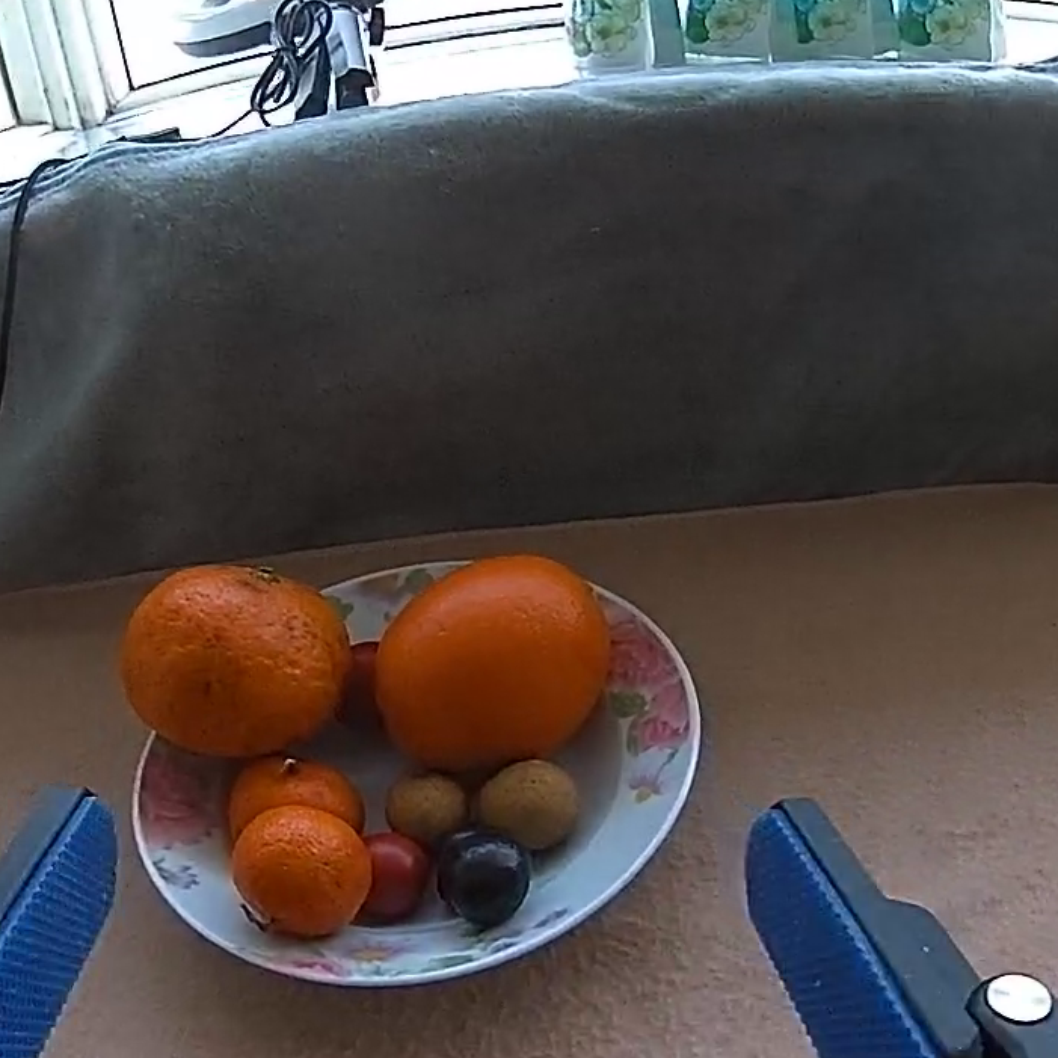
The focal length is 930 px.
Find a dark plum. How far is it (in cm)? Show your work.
Pixel: (483, 876)
Edges: (436, 879), (532, 879)
Apparent size = 532 - 436 = 96 px
True size ~ 2.5 cm
Depth = focal length * true size / apparent size = 930 * 2.5 / 96 = 24.2 cm
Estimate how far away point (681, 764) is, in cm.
24.9
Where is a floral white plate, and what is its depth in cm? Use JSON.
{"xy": [664, 767], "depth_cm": 25.5}
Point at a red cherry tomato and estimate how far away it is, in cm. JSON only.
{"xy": [397, 876], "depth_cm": 25.1}
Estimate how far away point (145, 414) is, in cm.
35.7
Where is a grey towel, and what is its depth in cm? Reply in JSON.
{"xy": [420, 284], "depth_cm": 32.9}
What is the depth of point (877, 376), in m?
0.332
